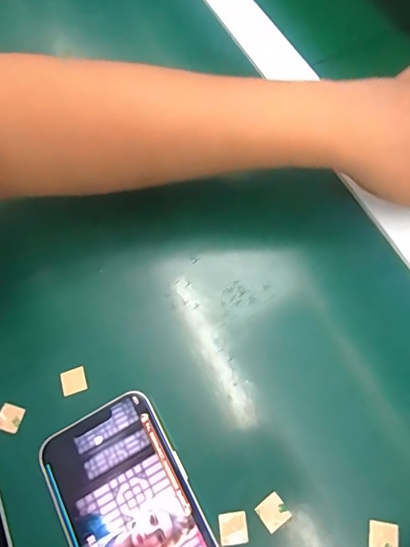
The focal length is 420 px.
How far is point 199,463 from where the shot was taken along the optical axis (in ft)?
0.834

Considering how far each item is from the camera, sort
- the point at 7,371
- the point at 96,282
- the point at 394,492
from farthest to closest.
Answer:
the point at 96,282, the point at 7,371, the point at 394,492

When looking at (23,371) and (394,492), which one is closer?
(394,492)

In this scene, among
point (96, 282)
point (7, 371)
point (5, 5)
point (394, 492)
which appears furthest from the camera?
point (5, 5)

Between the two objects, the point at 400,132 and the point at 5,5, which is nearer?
the point at 400,132

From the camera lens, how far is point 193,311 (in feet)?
0.955

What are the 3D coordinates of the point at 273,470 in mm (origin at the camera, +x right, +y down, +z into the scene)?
(40, 115, 251)

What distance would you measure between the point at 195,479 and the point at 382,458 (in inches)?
4.33

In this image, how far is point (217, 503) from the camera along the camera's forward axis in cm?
24.6

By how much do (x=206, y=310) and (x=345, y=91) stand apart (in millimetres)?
164

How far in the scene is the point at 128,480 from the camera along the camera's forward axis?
0.248 m

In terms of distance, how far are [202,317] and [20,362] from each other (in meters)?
0.126

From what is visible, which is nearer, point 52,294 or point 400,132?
point 400,132

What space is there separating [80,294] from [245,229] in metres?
0.134

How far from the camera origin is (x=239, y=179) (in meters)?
0.333

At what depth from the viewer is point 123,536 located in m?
0.239

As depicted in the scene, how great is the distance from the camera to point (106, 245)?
32.9 cm

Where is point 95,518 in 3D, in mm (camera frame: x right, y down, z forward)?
(-61, 136, 243)

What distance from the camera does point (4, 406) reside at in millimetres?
280

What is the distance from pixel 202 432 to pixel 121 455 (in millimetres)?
49

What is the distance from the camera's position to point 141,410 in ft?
0.857

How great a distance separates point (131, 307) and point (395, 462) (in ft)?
0.648

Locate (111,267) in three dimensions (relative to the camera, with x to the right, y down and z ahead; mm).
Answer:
(-71, -5, 325)
